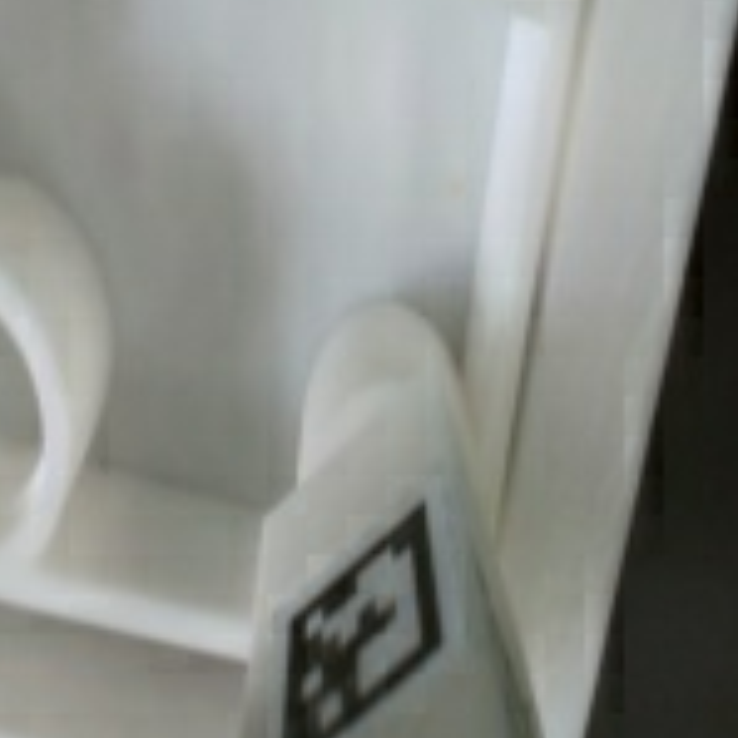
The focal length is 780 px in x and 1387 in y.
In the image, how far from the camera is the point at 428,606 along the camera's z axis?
88 millimetres

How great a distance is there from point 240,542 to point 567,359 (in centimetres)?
6.5

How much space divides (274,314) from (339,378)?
1.7cm

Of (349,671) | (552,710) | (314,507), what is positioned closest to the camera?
(349,671)

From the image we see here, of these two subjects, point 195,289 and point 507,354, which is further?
point 195,289

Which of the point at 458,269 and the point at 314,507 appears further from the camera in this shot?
the point at 458,269

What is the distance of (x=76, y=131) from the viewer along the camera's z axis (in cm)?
14.1

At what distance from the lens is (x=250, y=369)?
0.15 metres

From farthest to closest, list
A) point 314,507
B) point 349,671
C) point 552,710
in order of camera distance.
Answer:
1. point 552,710
2. point 314,507
3. point 349,671

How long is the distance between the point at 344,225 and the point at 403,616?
6.6 centimetres

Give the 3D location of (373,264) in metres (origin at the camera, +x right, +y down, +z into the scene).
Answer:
(0.001, -0.011, 0.148)

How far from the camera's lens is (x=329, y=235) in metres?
0.15

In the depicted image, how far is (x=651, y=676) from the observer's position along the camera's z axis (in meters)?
0.17

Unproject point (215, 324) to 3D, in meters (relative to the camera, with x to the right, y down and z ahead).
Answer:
(-0.029, -0.005, 0.149)

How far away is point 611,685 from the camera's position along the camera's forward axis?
17.1 cm

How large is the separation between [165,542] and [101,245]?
0.03 metres

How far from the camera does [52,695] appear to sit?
0.14 m

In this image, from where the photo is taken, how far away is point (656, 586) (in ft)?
0.55

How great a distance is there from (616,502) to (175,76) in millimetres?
86

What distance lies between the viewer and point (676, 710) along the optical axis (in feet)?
0.57

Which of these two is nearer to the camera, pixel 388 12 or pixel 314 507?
pixel 314 507

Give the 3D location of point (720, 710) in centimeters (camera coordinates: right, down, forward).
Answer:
(8.0, 4.3, 17.3)

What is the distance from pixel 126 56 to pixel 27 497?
4.6cm
